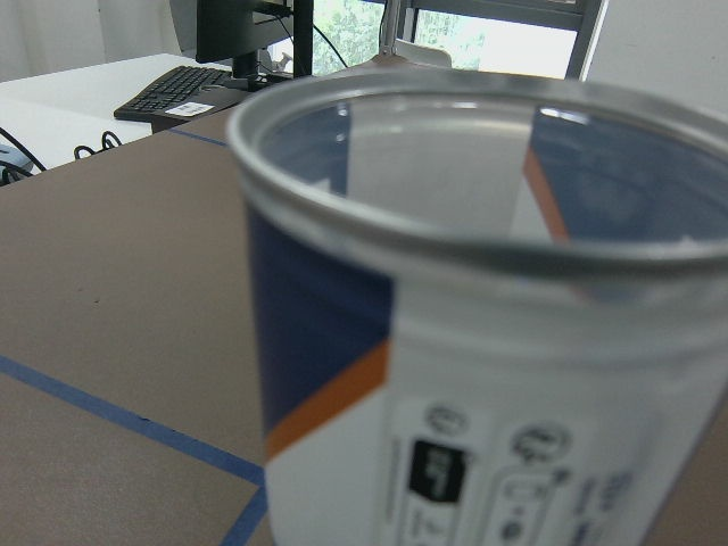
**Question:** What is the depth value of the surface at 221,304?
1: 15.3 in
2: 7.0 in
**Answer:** 1

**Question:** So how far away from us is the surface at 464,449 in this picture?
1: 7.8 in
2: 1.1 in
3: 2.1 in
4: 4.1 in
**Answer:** 4

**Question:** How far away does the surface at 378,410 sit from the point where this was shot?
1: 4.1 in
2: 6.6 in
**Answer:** 1

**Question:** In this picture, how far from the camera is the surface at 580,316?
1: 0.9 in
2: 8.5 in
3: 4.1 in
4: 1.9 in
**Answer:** 3

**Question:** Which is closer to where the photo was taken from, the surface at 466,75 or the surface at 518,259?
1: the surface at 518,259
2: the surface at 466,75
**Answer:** 1

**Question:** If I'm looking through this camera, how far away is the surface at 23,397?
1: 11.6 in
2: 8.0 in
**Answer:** 1

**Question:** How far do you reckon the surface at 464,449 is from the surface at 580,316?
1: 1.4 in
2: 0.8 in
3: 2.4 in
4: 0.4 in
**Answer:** 1

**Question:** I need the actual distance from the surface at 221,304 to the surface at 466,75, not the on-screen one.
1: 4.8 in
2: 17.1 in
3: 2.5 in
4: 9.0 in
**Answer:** 4

